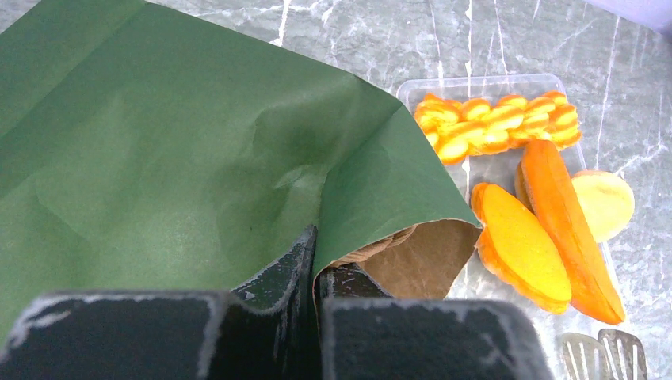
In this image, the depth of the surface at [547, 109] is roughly 39.2 centimetres.
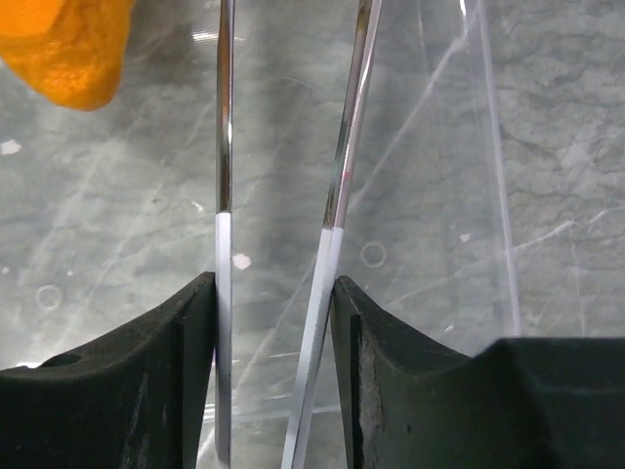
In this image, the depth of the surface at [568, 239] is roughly 19.0 centimetres.
